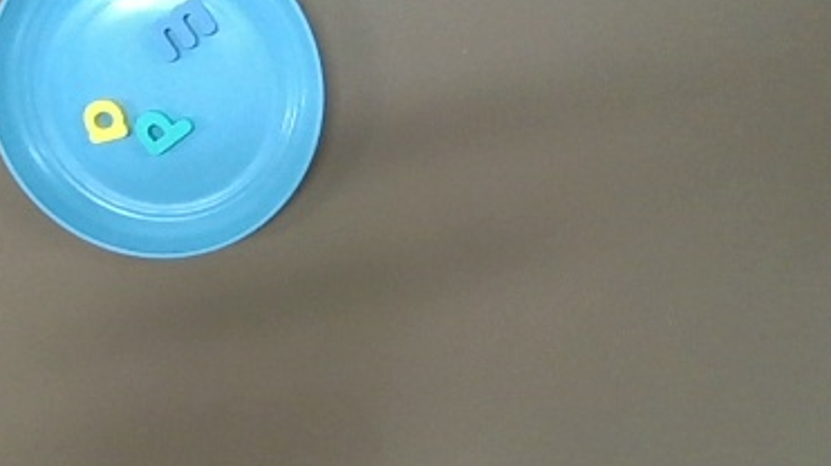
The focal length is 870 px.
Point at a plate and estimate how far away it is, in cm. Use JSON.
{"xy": [153, 88], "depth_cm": 51.9}
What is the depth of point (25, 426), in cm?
59.3
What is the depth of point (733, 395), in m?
0.589
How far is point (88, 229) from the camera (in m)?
0.531
